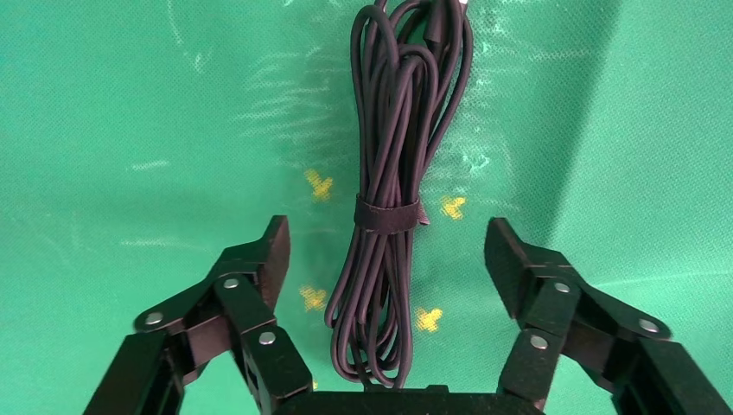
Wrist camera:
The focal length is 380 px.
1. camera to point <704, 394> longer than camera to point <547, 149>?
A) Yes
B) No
B
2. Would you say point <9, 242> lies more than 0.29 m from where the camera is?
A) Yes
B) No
B
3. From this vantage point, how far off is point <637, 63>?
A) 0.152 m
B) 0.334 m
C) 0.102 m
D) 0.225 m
A
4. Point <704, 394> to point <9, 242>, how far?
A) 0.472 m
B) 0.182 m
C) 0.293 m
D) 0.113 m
C
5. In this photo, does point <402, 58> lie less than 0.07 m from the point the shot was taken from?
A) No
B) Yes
A
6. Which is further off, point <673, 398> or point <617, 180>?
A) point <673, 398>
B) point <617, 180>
B
